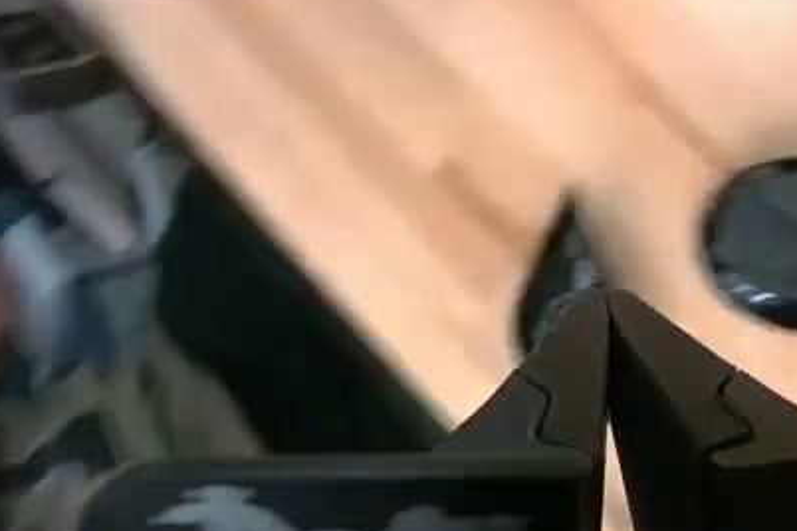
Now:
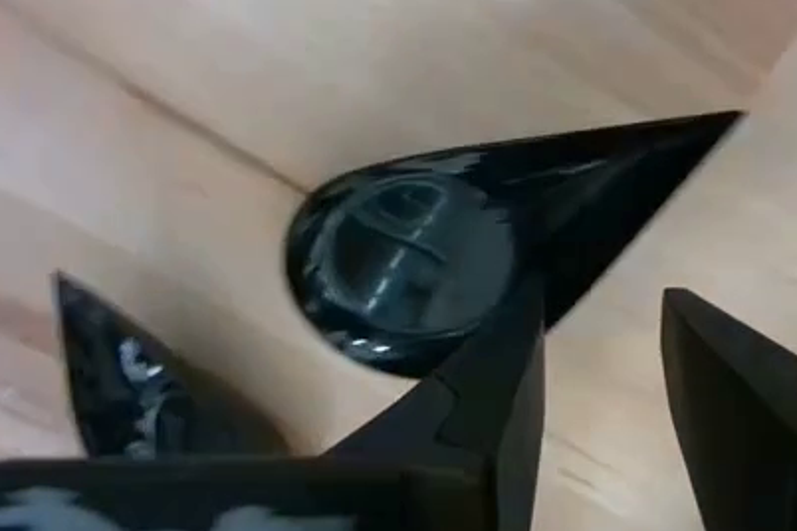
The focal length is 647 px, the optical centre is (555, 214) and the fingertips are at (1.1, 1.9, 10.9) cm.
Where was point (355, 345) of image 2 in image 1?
[740, 290]
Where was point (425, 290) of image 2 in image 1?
out of view
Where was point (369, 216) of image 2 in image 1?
[772, 199]
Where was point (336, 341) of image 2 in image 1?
[724, 282]
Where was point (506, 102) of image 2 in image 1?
out of view
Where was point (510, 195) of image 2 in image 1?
out of view
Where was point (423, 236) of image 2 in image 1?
out of view
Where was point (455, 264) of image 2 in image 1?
out of view
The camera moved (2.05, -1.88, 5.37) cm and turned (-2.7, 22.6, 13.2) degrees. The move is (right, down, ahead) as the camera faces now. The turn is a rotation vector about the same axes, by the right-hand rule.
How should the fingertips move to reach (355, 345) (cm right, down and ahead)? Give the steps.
Same point in image 1: (740, 290)
Lens distortion: small
With the camera's turn undone = (740, 290) rotated by (2.7, -22.6, -13.2) degrees = (490, 243)
Disparity in x = 490 - 355 = 135 px
Pixels from centre = 490 - 555 = -65 px
Depth = (focal length * move right - pixels from centre * move ahead) / disparity = (647 * 2.05 - (-65) * 5.37) / 135 = (1326.35 - (-349.05)) / 135 = 1675.4 / 135 = 12.4 cm
Right of the camera = (x - centre x) * depth / focal length = (355 - 555) * 12.4 / 647 = -3.8 cm
Down from the camera = (y - centre y) * depth / focal length = (345 - 214) * 12.4 / 647 = 2.5 cm
Offset = (right, down, depth) - fingertips = (-3.8, 2.5, 12.4) - (1.1, 1.9, 10.9) = (-4.9, 0.6, 1.5) cm
Between the fingers? maybe
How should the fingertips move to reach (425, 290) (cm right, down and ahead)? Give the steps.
Same point in image 1: out of view, so can't triangulate
Depth ~ 11.9 cm
Right of the camera = (x - centre x) * depth / focal length = (425 - 555) * 11.9 / 647 = -2.4 cm
Down from the camera = (y - centre y) * depth / focal length = (290 - 214) * 11.9 / 647 = 1.4 cm
Offset = (right, down, depth) - fingertips = (-2.4, 1.4, 11.9) - (1.1, 1.9, 10.9) = (-3.5, -0.5, 1.0) cm
Between the fingers? maybe
